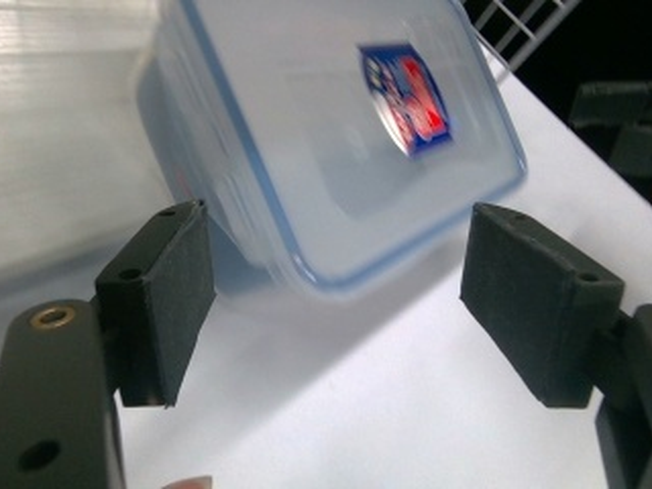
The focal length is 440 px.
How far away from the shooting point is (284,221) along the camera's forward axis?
14.3cm

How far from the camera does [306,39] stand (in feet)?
0.53

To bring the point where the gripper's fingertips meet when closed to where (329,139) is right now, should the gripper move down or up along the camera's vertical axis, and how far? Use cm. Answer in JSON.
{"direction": "up", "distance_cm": 3.4}

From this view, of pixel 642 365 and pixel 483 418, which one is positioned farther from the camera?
pixel 483 418

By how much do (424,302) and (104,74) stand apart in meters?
0.21

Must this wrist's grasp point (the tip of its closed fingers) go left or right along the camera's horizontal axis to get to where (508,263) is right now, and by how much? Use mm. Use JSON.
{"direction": "right", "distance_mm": 37}

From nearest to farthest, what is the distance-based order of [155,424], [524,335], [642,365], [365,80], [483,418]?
[642,365] → [524,335] → [155,424] → [365,80] → [483,418]

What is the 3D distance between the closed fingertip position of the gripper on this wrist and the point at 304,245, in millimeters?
38

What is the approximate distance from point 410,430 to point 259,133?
146 mm

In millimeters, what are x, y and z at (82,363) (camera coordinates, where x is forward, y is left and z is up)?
(60, 34, -16)

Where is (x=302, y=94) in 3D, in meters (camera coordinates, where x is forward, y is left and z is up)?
(0.156, 0.008, 0.053)

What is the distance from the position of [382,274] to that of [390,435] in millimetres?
81

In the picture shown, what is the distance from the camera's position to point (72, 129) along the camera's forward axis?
0.20 metres

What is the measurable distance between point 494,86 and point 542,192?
17.9 centimetres

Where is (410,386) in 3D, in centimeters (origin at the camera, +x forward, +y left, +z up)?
(21.4, -4.0, -6.8)

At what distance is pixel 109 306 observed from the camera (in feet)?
0.24

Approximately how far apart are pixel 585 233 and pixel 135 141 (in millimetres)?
373

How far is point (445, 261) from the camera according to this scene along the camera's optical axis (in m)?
0.28

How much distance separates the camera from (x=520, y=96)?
523 mm

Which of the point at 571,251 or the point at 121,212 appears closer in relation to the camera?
the point at 571,251

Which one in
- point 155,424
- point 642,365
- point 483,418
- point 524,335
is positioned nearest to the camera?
point 642,365

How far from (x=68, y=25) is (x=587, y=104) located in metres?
0.30

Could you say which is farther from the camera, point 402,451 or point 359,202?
point 402,451

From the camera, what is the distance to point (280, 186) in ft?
0.47

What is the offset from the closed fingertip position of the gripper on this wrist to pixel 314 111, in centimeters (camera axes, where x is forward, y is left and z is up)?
(5.1, 0.5, 4.3)

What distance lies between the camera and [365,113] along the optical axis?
6.93 inches

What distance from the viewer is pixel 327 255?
0.15m
